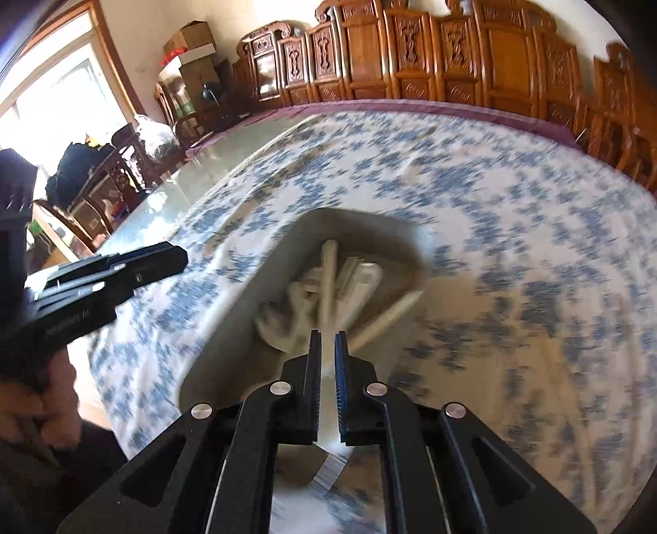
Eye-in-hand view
Q: Does pixel x=456, y=321 lie beyond 400 millimeters of the camera? Return a boolean.
A: false
Q: Pixel x=402, y=78 closer than pixel x=437, y=176? Return a boolean.
A: false
Q: Tell me how far into the scene pixel x=486, y=199 sits, measured from the camera. Roughly is fine. Tell me briefly.
A: 263 millimeters or so.
Q: How far does the camera sit from pixel x=488, y=417? Roughly is fine. Tell me briefly.
A: That's 133 millimeters.
Q: What's the z-distance of pixel x=427, y=340 from the camera? Roughly is fine. Tell me briefly.
A: Roughly 184 millimeters from the viewpoint.
Q: How far into the scene is pixel x=201, y=139, counting from the camera? Roughly is fine. Tell me briefly.
A: It's 1300 millimeters away.
Q: Could you tell me how far apart pixel x=456, y=321 and pixel x=488, y=417 really are? Roughly is fine. Tell me briefly.
A: It's about 83 millimeters.
